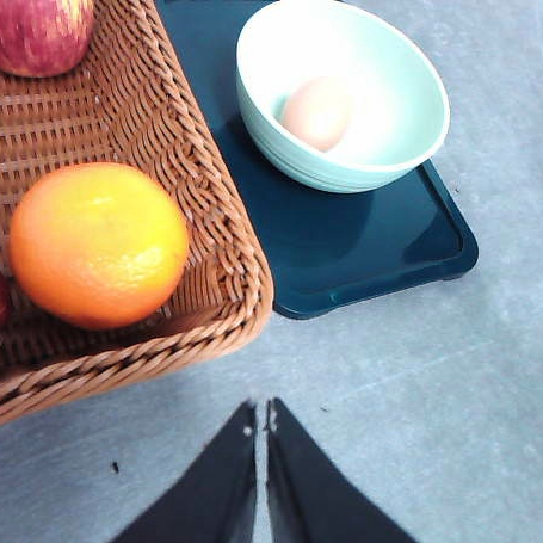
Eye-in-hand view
Query: If the box drawn around the brown egg located at 316,113 is expanded until it covers the orange located at 99,235 too, which vertical edge of the box stays where it was, the right or left one? Answer in JSON.
Result: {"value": "right"}
Query: Copying the photo's arrangement of the brown egg located at 316,113 and the orange located at 99,235 onto a shelf, which side would the brown egg located at 316,113 occupy, left or right? Answer in JSON.
Result: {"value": "right"}
Query: Would the orange located at 99,235 need a longer hook than the brown egg located at 316,113 to pull it in to the camera? Answer in JSON.
Result: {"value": "no"}
